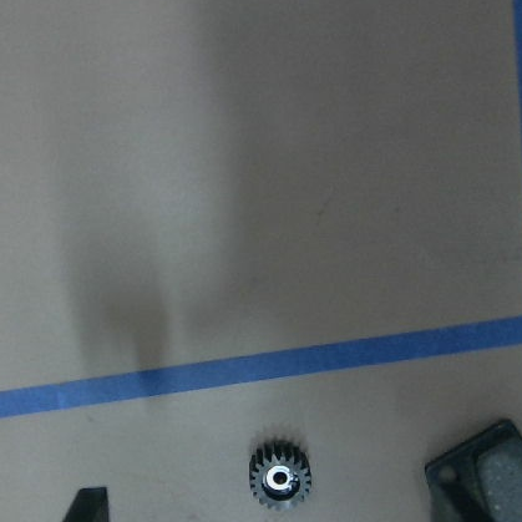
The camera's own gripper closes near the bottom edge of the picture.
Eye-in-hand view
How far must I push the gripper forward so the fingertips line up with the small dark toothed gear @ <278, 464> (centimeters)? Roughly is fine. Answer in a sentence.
The remaining forward travel before the fingers are even with the small dark toothed gear @ <278, 464> is 4 cm.

